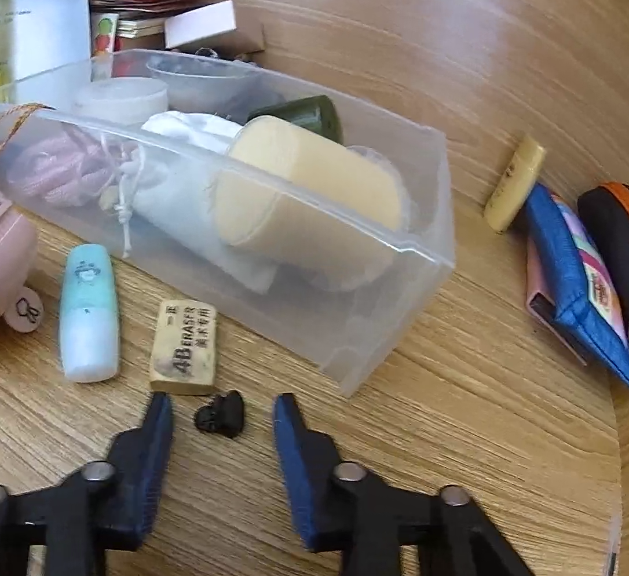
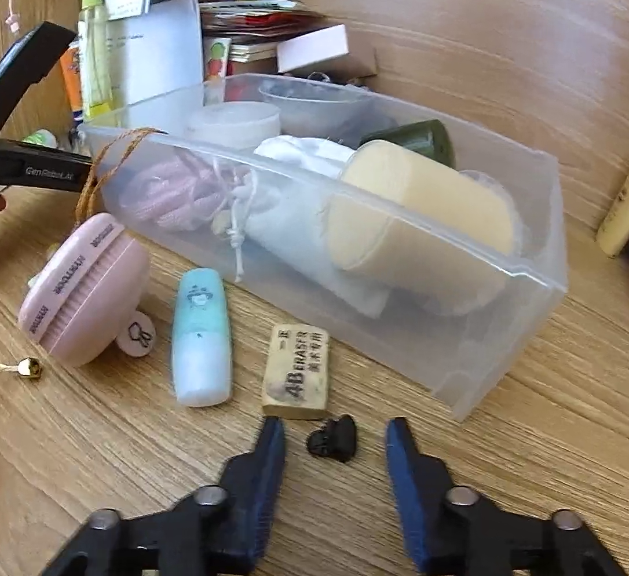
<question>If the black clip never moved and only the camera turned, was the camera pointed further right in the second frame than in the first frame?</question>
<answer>no</answer>
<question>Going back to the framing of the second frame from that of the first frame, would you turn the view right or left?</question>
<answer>left</answer>
